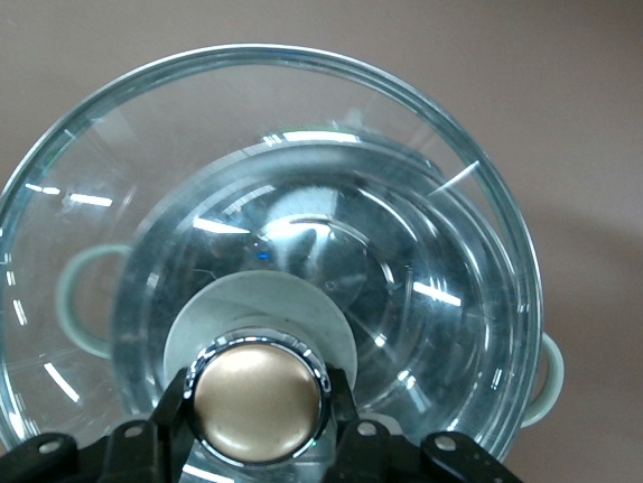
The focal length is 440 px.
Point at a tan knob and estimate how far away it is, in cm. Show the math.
Position in the image: (258, 402)
Opposite edges: (194, 402), (320, 402)
Size in pixels = 320 - 194 = 126 px
Physical size ~ 3.8 cm
Distance from the camera = focal length * physical size / size in pixels = 440 * 3.8 / 126 = 13.3 cm
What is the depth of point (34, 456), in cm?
10.3
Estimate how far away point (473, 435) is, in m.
0.199
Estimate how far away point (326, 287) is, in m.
0.216
